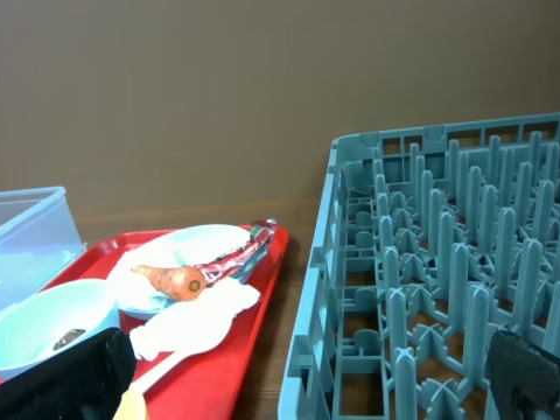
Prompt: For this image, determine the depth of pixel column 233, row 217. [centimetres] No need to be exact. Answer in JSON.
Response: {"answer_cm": 61}

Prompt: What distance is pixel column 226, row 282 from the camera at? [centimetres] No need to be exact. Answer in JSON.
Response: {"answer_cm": 39}

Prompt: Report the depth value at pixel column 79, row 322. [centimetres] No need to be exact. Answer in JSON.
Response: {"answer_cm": 41}

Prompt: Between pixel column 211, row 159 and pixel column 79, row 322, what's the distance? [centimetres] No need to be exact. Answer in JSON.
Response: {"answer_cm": 32}

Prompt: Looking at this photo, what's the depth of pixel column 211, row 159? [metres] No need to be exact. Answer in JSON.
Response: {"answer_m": 0.64}

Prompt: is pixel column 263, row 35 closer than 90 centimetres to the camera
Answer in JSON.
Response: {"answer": true}

